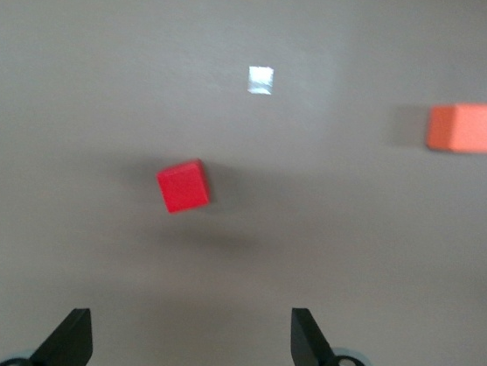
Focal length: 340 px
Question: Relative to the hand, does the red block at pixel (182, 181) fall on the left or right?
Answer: left

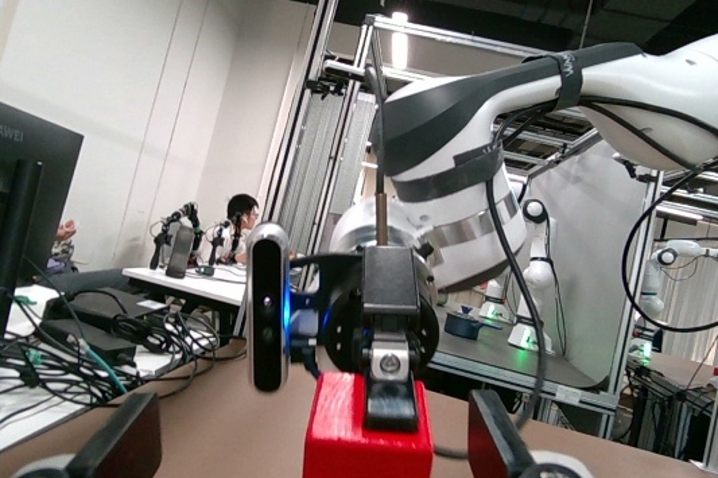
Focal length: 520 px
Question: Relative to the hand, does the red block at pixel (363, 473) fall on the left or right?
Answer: right

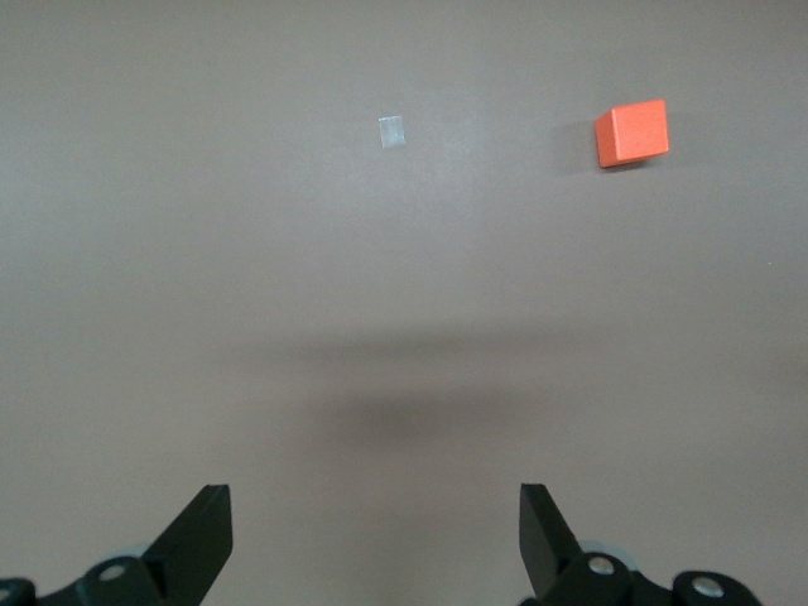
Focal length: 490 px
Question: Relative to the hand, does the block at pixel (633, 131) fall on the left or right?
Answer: right

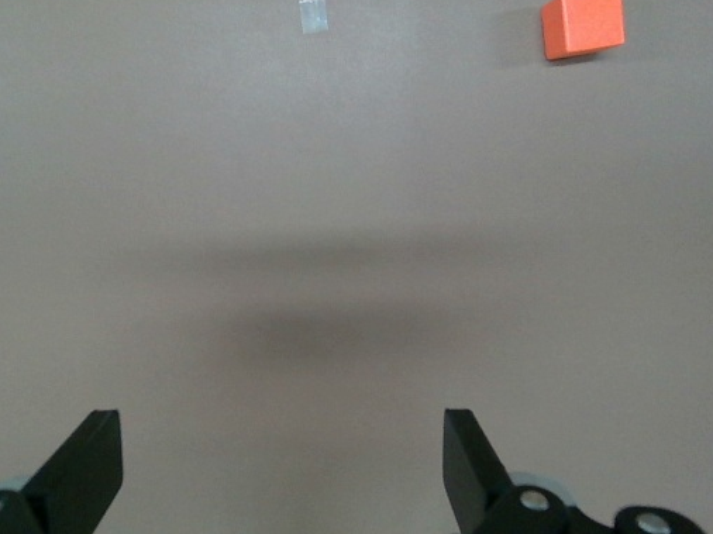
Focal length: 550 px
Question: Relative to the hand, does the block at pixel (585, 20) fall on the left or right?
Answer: right

